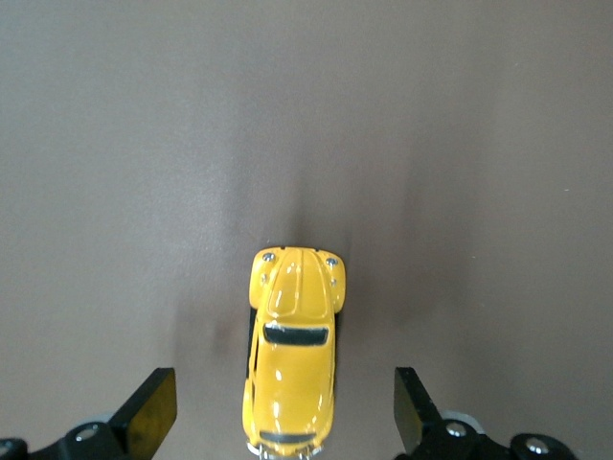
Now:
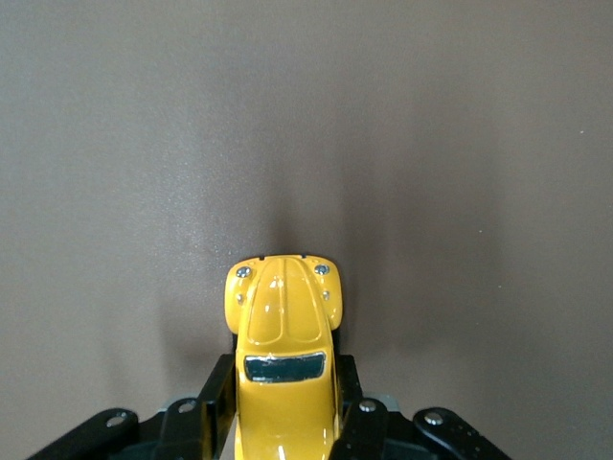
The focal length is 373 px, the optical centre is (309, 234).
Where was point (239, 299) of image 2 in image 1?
[264, 278]
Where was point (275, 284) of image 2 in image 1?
[293, 268]
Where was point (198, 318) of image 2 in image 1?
[222, 291]
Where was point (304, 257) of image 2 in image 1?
[317, 250]
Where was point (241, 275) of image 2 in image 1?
[267, 259]
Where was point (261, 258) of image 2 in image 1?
[282, 247]
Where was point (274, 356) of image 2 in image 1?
[288, 326]
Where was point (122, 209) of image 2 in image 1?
[171, 192]
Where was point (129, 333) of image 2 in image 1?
[163, 297]
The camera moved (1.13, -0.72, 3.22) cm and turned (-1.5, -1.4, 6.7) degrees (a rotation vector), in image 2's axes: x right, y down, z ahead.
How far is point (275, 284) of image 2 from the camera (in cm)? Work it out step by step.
Same point in image 1: (293, 268)
Lens distortion: small
With the camera's turn undone = (293, 268) rotated by (1.5, 1.4, -6.7) degrees = (306, 259)
Shift in x = 306 - 275 = 31 px
Pixels from centre = 306 - 309 = -3 px
Depth = (focal length * move right - pixels from centre * move ahead) / shift = (373 * 1.13 - (-3) * 3.22) / 31 = (421.49 - (-9.66)) / 31 = 431.15 / 31 = 13.9 cm
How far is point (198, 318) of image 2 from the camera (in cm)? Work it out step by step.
Same point in image 1: (222, 291)
Lens distortion: small
With the camera's turn undone = (222, 291) rotated by (1.5, 1.4, -6.7) degrees = (238, 290)
Shift in x = 238 - 198 = 40 px
Pixels from centre = 238 - 309 = -71 px
Depth = (focal length * move right - pixels from centre * move ahead) / shift = (373 * 1.13 - (-71) * 3.22) / 40 = (421.49 - (-228.62)) / 40 = 650.11 / 40 = 16.3 cm
